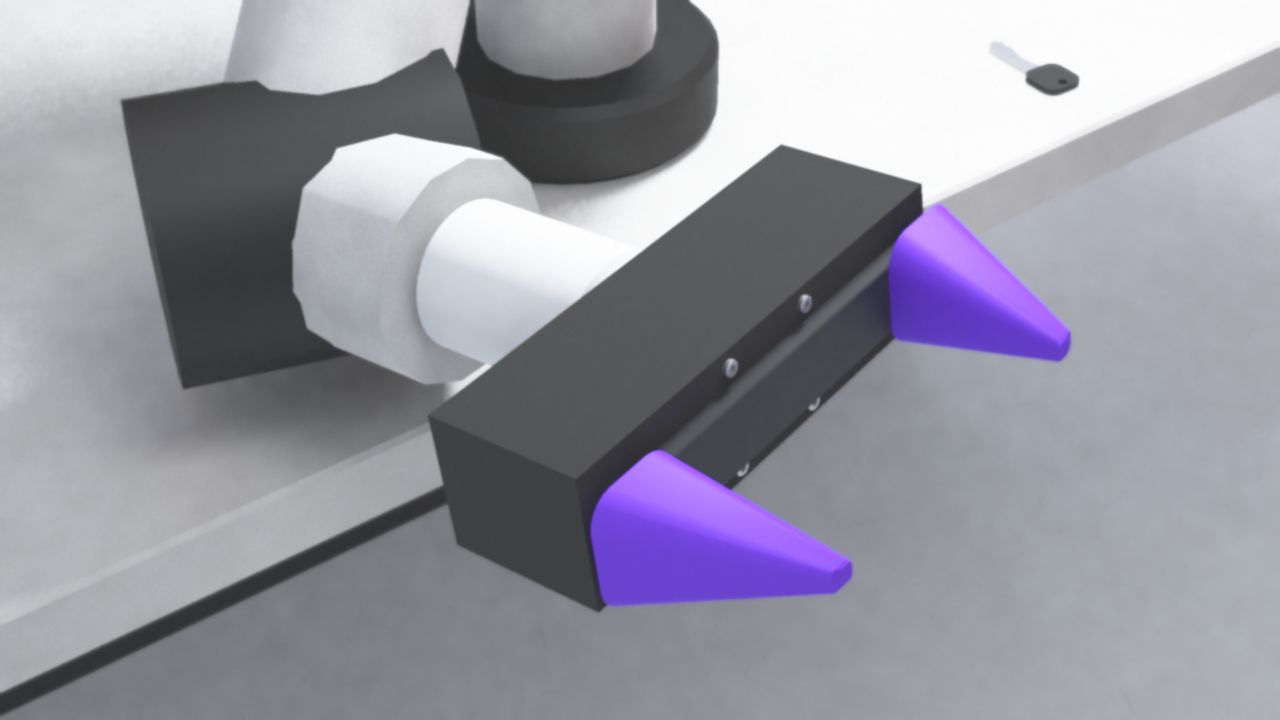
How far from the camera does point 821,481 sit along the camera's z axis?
1796 mm

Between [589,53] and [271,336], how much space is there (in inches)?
8.42

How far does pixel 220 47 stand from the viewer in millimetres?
858

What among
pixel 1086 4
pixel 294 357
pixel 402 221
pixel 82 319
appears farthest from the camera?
pixel 1086 4

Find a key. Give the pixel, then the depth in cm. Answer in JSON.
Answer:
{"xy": [1038, 74], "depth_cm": 82.8}

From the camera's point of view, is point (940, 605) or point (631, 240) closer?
point (631, 240)

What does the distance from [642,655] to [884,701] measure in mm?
204

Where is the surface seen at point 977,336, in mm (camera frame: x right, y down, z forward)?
(94, -7, 542)

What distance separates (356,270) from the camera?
57.3 centimetres

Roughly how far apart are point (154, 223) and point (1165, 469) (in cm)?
138.9

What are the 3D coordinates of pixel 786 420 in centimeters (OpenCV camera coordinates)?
(4.0, 1.6, 53.1)

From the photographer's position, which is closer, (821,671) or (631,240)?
(631,240)

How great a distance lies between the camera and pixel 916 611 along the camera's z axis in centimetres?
166.5

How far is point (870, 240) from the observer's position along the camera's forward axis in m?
0.550

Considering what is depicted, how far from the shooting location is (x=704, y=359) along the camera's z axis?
50.5cm

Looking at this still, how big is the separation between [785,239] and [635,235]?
0.198 meters

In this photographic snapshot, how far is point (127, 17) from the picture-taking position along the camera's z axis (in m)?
0.880

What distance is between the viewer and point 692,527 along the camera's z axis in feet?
1.534
